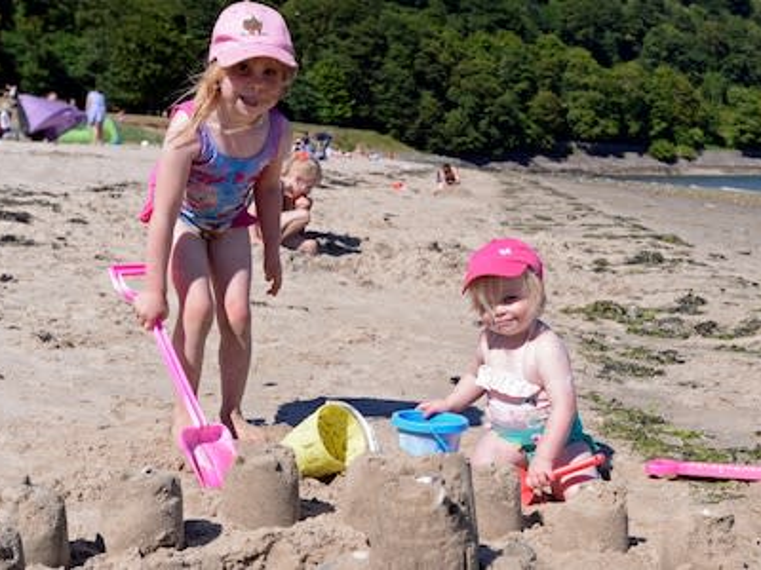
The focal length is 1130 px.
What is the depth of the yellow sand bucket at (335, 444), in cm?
395.7
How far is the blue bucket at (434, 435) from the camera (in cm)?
386.5
